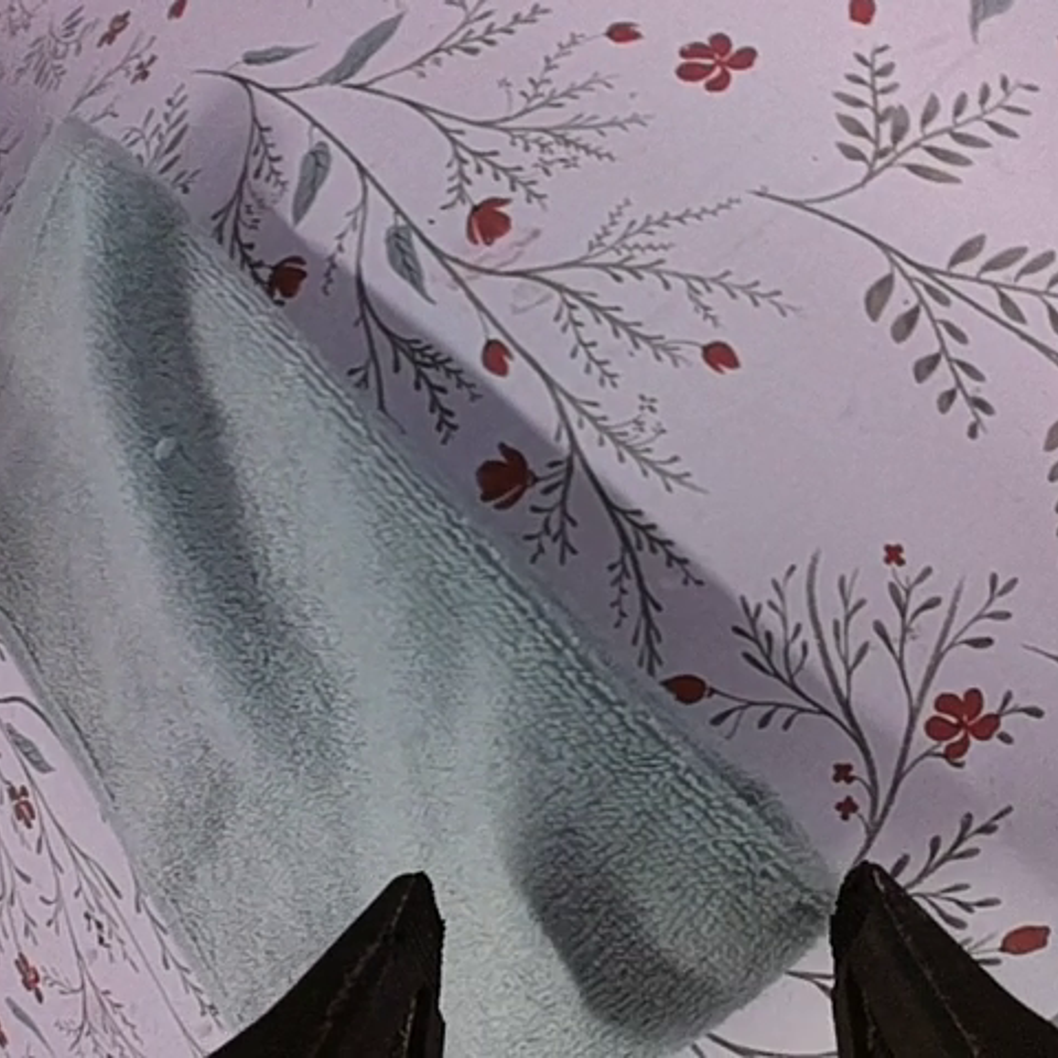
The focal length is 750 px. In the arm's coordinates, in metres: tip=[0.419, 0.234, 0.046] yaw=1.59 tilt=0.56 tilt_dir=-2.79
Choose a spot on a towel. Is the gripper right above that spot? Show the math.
Towel: pixel (318, 695)
Going straight down, the gripper lands at: (661, 860)
Offset right in the image: about -0.068 m
Offset up in the image: about 0.024 m
Image right, in the arm's axes = (cos(yaw), sin(yaw)) = (cos(1.59), sin(1.59)) = (-0.019, 1.000)
Image up, in the arm's axes = (-sin(yaw), cos(yaw)) = (-1.000, -0.019)
Move = offset right * image right + offset up * image up = -0.068 * (-0.019, 1.000) + 0.024 * (-1.000, -0.019) = (-0.023, -0.068) m
Goal = tip + move = (0.419, 0.234) + (-0.023, -0.068) = (0.396, 0.166) m
Length of the move = sqrt((-0.023)^2 + (-0.068)^2) = 0.072 m
Lined up (within 0.02 m)? 0.072 >= 0.02, so no
